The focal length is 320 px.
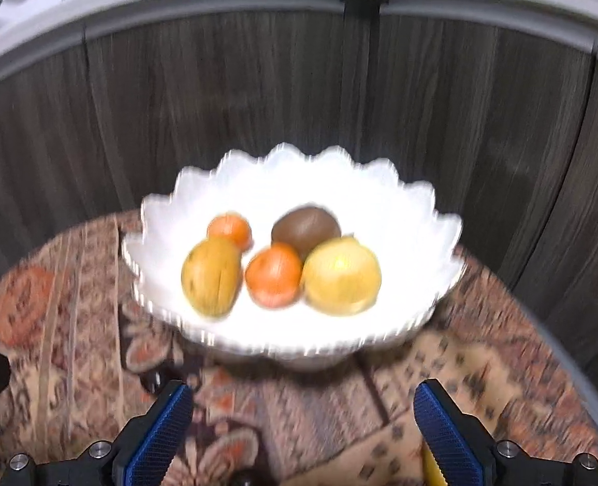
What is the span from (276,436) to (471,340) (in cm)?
15.8

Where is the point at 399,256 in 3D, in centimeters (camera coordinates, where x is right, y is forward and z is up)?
(9.4, 28.9, -1.1)

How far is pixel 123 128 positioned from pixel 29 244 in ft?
0.870

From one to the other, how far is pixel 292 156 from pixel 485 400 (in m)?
0.322

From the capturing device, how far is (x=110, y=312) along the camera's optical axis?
259 millimetres

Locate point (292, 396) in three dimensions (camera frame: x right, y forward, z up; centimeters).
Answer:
(-0.5, 20.2, -10.4)

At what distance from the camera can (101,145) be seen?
40.6 cm

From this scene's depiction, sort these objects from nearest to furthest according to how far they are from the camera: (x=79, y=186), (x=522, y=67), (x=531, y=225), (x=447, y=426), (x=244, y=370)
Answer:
(x=447, y=426)
(x=244, y=370)
(x=522, y=67)
(x=531, y=225)
(x=79, y=186)

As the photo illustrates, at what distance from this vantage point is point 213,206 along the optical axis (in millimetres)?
338

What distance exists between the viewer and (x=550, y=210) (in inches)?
10.35

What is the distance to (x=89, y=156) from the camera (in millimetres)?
406

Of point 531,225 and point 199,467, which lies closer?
point 199,467

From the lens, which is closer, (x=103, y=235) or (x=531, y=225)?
(x=531, y=225)

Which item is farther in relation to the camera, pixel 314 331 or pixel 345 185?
pixel 345 185

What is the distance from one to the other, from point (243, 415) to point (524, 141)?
37.4 centimetres

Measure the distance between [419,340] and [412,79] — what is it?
370mm

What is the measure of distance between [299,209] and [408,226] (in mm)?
108

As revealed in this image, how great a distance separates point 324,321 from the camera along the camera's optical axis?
0.248 m

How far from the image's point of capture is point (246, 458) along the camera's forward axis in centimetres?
16.4

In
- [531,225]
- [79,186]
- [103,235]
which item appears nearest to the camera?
[531,225]

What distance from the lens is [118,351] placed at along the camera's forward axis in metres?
0.227

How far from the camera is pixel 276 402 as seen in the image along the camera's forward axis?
19.8cm

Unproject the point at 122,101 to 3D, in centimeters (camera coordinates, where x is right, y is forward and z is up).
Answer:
(-25.4, 38.6, 21.7)
